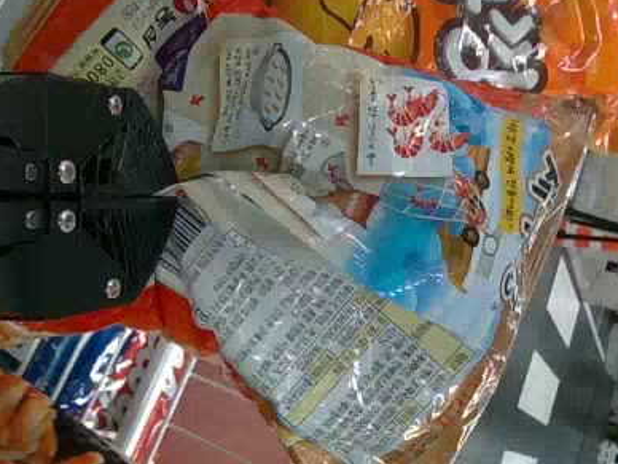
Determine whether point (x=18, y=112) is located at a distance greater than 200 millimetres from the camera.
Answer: Nope
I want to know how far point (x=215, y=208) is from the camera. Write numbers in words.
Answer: One hundred fifty-six millimetres
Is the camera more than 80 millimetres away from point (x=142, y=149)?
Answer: Yep
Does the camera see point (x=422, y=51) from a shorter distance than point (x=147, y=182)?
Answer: Nope
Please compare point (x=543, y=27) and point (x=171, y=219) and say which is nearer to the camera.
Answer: Point (x=171, y=219)
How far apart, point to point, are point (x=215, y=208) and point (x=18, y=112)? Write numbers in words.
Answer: Forty-eight millimetres
